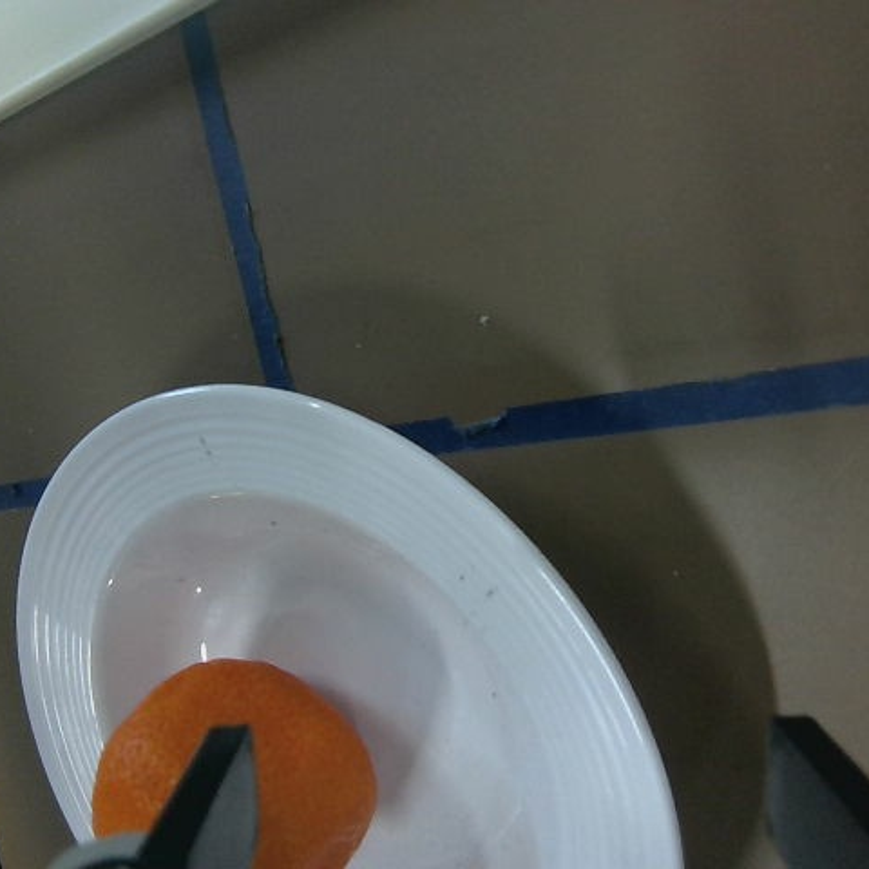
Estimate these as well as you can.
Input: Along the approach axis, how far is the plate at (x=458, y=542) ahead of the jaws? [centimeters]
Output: 3.5
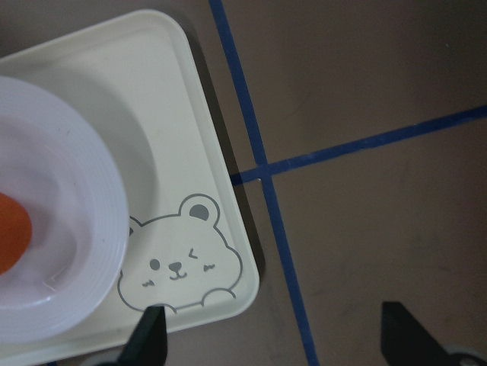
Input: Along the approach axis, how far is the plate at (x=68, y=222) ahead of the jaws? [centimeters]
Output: 15.3
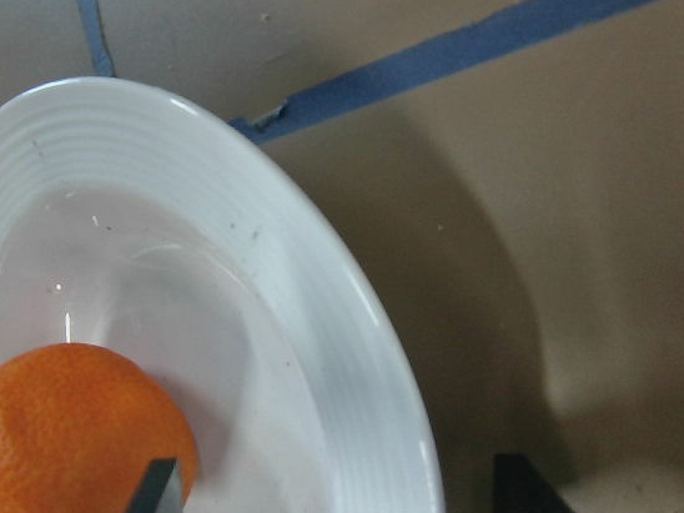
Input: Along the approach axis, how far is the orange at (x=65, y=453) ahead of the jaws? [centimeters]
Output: 0.7
